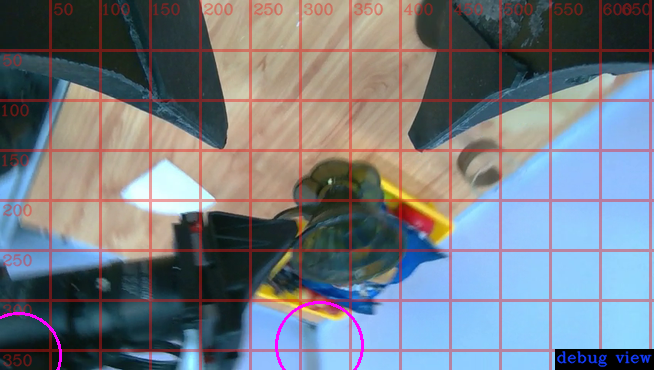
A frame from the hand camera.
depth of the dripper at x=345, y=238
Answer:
Approximately 0.284 metres.
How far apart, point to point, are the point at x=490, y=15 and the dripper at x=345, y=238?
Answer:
Approximately 0.220 metres.
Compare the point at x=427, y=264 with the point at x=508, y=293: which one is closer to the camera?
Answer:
The point at x=508, y=293.
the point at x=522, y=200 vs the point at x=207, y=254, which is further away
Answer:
The point at x=522, y=200.
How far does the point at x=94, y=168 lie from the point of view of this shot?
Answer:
Approximately 0.554 metres.
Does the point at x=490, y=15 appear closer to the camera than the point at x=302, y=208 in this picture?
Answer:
Yes.
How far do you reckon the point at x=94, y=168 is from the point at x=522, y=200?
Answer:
Approximately 0.778 metres.
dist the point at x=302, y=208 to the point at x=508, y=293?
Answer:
Approximately 0.468 metres.
